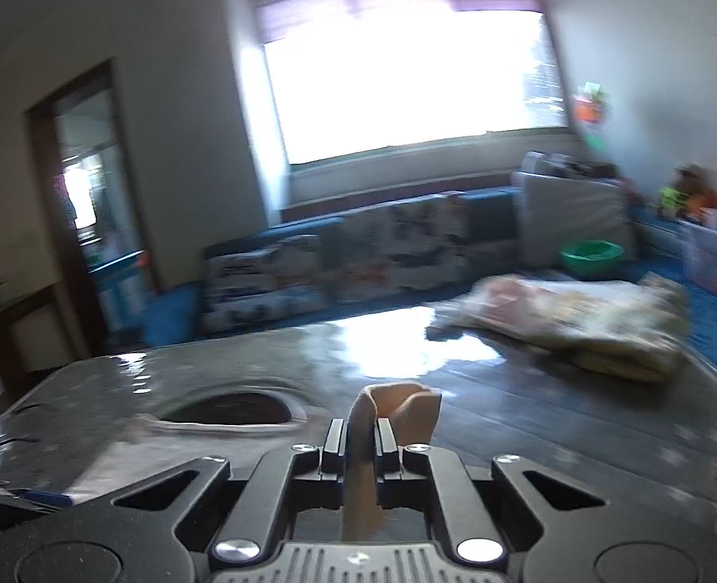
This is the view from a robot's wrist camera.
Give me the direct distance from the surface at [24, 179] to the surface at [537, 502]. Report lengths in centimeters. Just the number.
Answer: 325
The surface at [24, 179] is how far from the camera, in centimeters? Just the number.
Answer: 211
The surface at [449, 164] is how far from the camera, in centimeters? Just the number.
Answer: 255
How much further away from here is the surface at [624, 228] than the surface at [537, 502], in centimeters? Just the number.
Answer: 159
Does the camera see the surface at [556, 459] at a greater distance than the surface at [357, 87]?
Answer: no
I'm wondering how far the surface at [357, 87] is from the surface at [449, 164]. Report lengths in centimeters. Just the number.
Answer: 83
